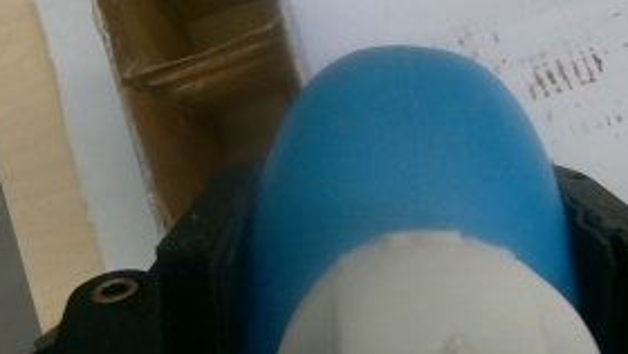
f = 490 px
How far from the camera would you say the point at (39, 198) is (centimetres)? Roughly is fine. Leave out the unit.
49

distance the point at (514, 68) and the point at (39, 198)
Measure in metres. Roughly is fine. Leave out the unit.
0.47

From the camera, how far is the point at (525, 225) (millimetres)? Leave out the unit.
77

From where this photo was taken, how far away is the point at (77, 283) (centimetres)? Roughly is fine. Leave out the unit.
48

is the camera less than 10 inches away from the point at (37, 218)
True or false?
false

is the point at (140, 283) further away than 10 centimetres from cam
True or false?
false

